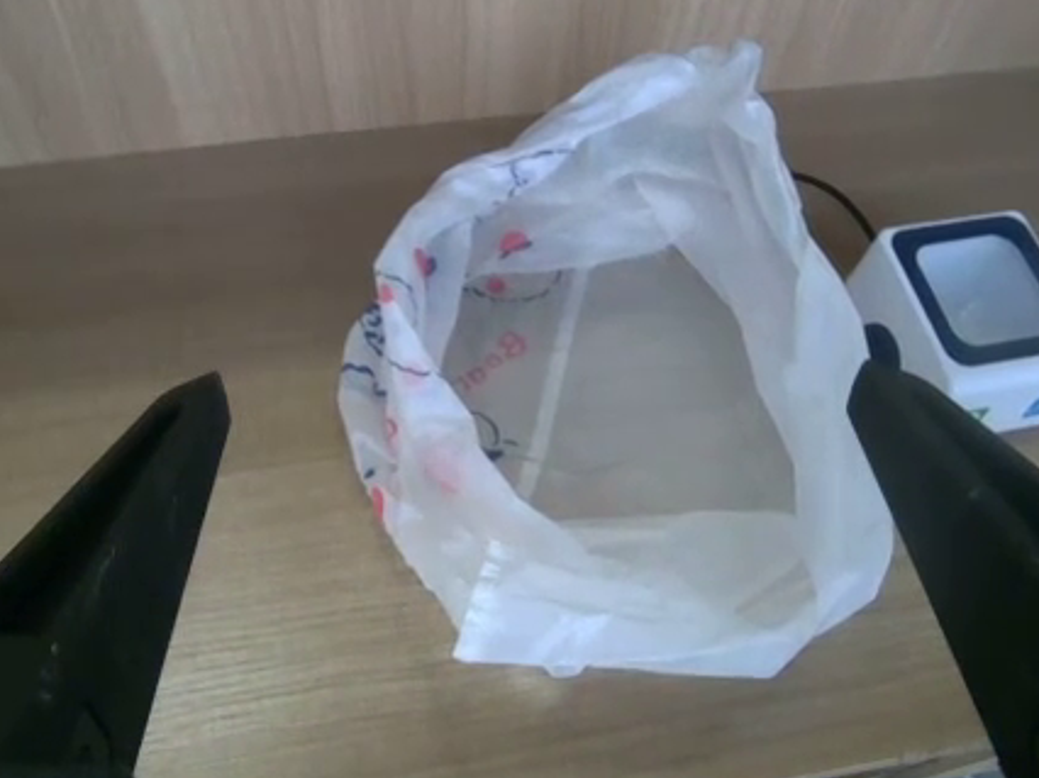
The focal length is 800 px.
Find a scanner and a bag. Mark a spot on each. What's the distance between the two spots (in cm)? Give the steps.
Scanner: at (1001, 318), depth ≈ 41.5 cm
Bag: at (620, 464), depth ≈ 42.6 cm
Offset across the image ≈ 21.2 cm
Depth offset = 42.6 - 41.5 = 1.1 cm
Distance = √(offset across the image² + depth offset²) = √(21.2² + 1.1²) = 21.2 cm
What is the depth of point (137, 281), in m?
0.487
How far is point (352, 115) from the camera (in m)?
0.551
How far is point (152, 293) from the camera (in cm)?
48.2
